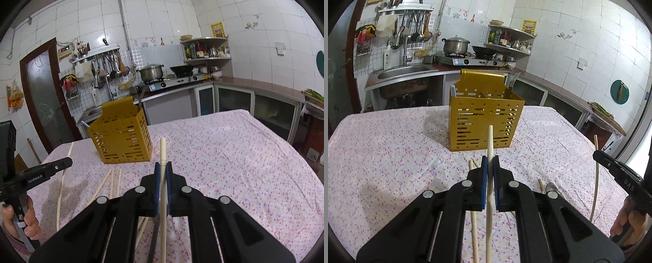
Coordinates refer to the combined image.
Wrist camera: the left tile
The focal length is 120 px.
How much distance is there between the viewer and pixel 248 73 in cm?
129.5

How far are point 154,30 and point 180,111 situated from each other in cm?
123.8

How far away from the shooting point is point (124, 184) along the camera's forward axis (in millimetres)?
265

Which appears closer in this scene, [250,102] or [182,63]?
[250,102]

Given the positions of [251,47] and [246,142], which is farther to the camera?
[251,47]

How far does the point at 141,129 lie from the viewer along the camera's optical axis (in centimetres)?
30.2

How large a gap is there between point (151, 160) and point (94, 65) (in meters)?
1.42

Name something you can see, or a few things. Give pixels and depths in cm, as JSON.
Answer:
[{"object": "holder", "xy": [122, 139], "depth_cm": 30.4}]

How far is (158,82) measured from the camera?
1168mm

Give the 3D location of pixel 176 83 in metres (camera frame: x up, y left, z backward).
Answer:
(0.500, -0.145, -1.200)

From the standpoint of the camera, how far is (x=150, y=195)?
2.96 inches

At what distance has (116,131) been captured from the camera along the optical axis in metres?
0.29

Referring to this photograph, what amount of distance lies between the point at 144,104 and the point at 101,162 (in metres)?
0.79

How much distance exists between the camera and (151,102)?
1143 millimetres

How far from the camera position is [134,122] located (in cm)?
28.2

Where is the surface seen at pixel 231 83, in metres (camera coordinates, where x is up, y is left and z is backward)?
(0.524, -0.740, -1.119)

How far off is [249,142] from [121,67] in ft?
4.73

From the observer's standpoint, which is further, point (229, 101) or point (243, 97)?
point (229, 101)
